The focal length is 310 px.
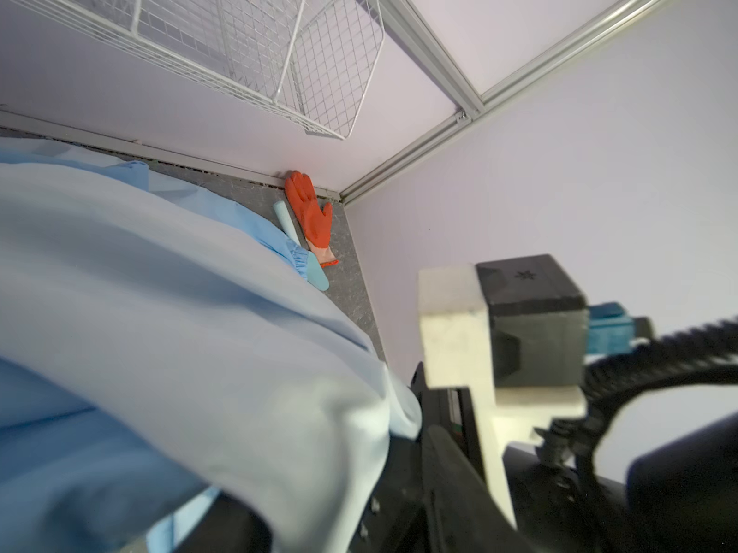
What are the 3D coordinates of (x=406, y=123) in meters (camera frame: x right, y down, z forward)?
(0.078, -0.313, 0.682)

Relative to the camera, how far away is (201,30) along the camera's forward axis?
14.08 inches

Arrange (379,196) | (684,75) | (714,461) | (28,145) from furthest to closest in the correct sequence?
(379,196) → (684,75) → (28,145) → (714,461)

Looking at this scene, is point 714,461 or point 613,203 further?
point 613,203

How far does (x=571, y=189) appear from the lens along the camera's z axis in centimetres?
63.0

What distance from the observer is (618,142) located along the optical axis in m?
0.589

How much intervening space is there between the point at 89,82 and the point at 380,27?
386 millimetres

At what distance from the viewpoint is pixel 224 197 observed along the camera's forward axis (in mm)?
548

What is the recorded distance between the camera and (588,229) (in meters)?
0.622

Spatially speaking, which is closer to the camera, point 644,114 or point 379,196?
point 644,114

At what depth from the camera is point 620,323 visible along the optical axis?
8.5cm

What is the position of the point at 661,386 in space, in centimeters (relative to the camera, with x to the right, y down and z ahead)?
(7.5, 2.7, 8.6)

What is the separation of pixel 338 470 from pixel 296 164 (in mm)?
693

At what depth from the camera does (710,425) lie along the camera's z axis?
93mm

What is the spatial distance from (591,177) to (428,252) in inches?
13.41

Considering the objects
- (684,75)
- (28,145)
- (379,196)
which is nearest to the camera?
(28,145)

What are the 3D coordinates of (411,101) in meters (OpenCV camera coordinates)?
(0.081, -0.327, 0.624)

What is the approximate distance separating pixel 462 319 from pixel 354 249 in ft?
2.510

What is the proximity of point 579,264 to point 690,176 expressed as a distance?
0.643 feet

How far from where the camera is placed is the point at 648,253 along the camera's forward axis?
581mm

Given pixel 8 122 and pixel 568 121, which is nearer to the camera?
pixel 8 122

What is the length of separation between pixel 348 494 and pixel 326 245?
0.675 meters

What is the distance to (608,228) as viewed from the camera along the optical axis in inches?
23.89
